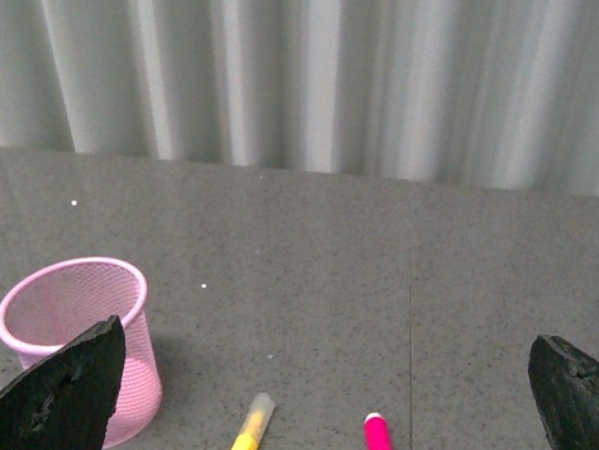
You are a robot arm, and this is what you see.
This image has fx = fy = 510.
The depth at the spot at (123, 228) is 0.557 m.
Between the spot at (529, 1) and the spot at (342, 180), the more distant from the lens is the spot at (342, 180).
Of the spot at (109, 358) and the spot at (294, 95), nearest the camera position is the spot at (109, 358).
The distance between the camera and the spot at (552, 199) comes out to 0.640 m.
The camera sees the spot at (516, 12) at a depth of 0.580 m.
